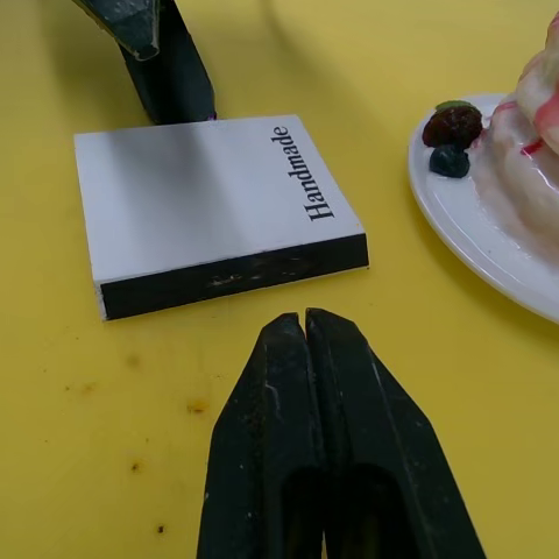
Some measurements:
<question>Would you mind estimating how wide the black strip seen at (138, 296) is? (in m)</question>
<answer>0.011 metres, roughly.</answer>
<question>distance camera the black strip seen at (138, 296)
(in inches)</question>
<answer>Estimated at 5.1 inches.</answer>
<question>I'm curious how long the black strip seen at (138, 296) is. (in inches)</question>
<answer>3.3 inches end to end.</answer>
